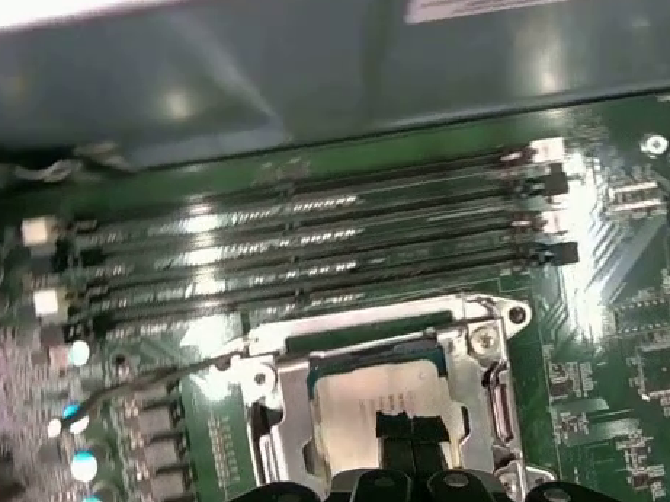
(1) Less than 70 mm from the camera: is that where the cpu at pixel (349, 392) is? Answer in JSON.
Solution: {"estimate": false}
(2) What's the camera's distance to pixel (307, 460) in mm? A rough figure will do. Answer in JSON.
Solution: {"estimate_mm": 178}
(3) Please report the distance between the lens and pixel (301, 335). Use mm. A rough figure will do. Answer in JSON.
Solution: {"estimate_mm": 186}
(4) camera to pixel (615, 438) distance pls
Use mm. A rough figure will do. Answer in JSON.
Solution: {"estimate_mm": 186}
